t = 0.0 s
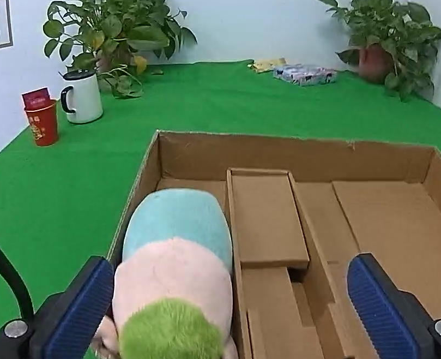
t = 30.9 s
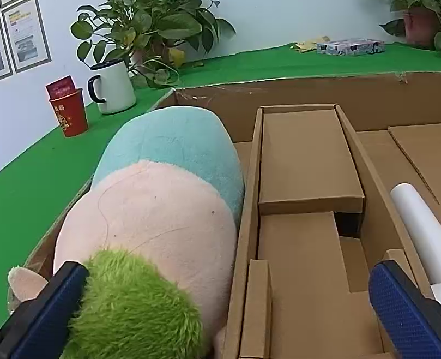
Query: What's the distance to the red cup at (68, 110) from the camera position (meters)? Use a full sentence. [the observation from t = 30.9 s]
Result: Measured from the camera, the red cup at (68, 110) is 0.606 m away.
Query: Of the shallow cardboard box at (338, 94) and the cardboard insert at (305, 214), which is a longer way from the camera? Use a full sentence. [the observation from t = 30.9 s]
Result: As for the shallow cardboard box at (338, 94) and the cardboard insert at (305, 214), the farther away is the shallow cardboard box.
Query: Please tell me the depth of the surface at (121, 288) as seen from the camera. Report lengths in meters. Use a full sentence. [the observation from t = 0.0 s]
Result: The depth at the surface at (121, 288) is 0.249 m.
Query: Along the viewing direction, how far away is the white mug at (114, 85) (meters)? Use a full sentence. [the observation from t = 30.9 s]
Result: Measured from the camera, the white mug at (114, 85) is 0.693 m away.
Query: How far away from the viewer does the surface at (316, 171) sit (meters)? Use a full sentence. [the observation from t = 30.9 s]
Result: From the lens, the surface at (316, 171) is about 0.231 m away.
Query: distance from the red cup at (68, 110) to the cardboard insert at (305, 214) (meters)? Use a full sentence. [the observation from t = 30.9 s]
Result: distance from the red cup at (68, 110) to the cardboard insert at (305, 214) is roughly 0.556 m
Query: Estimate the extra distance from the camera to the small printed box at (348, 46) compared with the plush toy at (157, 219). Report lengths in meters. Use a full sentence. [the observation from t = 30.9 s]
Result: The small printed box at (348, 46) sits deeper in the scene than the plush toy at (157, 219), by 0.747 m.
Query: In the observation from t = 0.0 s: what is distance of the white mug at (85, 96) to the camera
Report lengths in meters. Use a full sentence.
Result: Seen from the camera, the white mug at (85, 96) lies at a depth of 0.737 m.
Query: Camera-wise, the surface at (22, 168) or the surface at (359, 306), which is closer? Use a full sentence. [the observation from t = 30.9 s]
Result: Between the surface at (22, 168) and the surface at (359, 306), the one that comes first in depth is the surface at (359, 306).
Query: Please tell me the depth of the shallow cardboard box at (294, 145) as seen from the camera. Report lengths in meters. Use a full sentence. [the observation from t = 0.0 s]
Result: From the lens, the shallow cardboard box at (294, 145) is about 0.507 m away.
